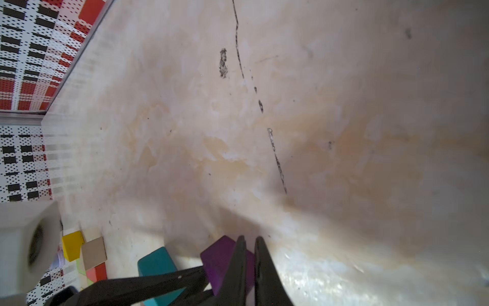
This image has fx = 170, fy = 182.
Can you see if the thin dark scratch near x=282, y=177 is left of the fingertips? True or false?
False
What depth would a depth sensor at the camera report for the thin dark scratch near x=282, y=177? Round it.
5 in from the camera.
